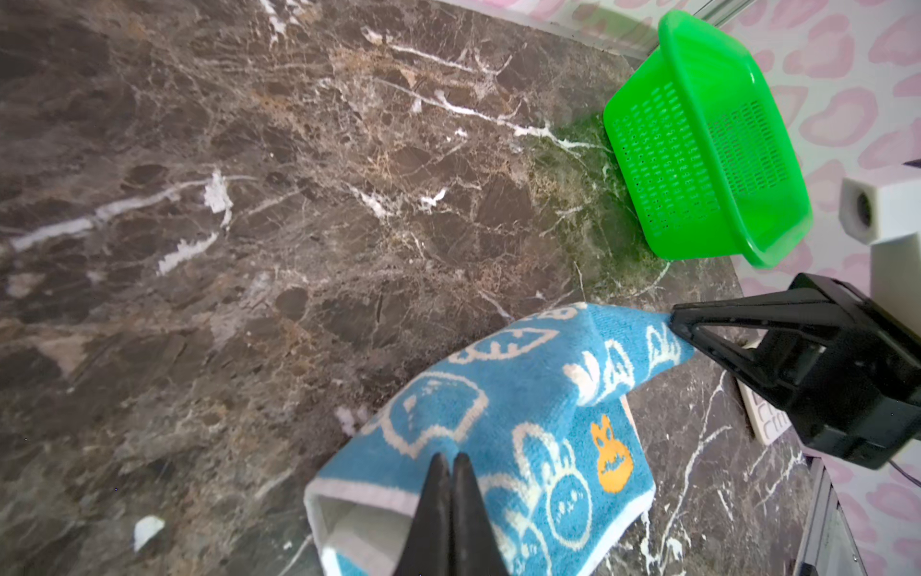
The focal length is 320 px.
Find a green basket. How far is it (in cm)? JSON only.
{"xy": [697, 150], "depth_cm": 31.1}
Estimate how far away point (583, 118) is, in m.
0.381
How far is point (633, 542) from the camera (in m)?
0.274
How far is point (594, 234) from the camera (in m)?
0.341
